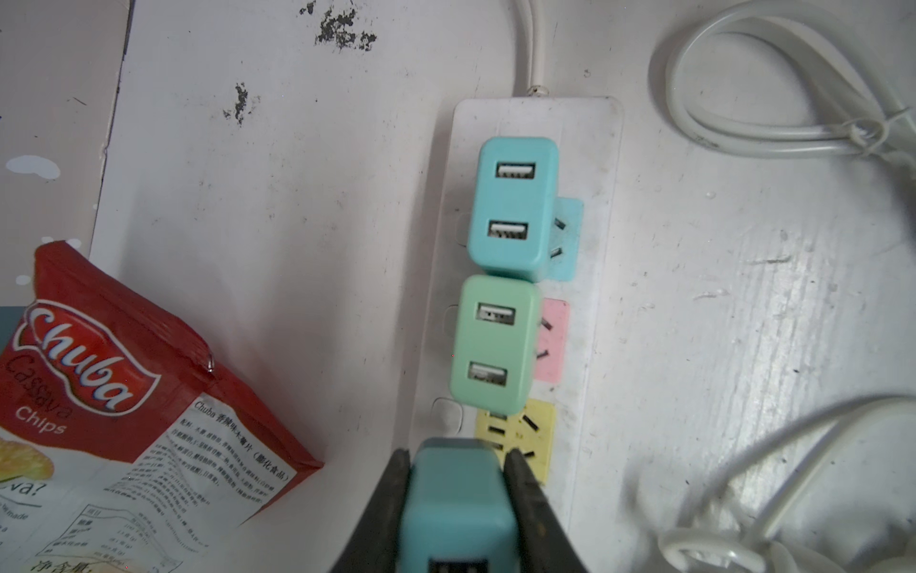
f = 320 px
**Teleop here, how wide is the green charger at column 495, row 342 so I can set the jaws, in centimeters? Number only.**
2.6

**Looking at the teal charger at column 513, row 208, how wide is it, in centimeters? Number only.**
2.6

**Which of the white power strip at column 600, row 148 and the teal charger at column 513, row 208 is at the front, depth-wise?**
teal charger

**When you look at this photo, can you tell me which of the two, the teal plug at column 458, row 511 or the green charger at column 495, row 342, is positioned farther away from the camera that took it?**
green charger

